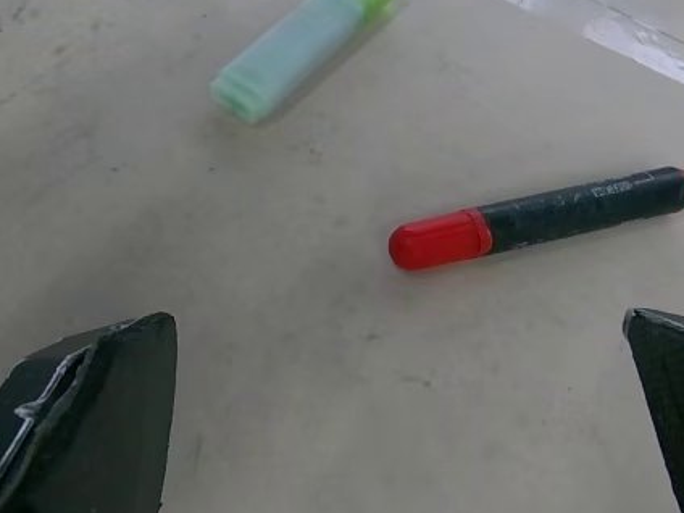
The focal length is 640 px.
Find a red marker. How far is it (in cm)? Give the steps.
Pixel: (473, 233)
Edges: (537, 195), (547, 241)
Apparent size = sqrt((547 - 537)^2 + (241 - 195)^2) = 47 px
Actual size: about 1.6 cm
Distance = focal length * actual size / apparent size = 640 * 1.6 / 47 = 21.8 cm
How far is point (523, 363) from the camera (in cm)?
19.7
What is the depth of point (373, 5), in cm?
27.2
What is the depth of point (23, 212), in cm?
20.8
